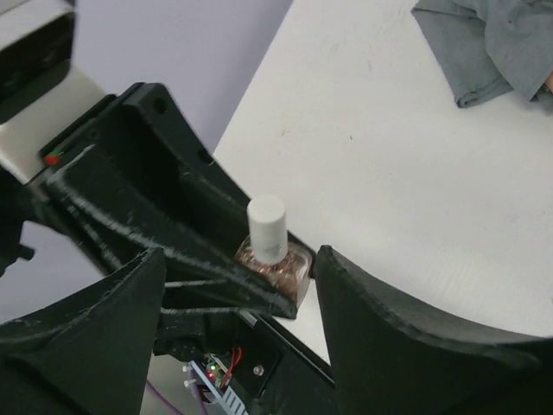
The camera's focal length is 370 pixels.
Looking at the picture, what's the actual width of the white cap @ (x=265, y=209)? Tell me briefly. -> Roughly 0.015 metres.
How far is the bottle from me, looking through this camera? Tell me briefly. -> Somewhere near 0.163 metres.
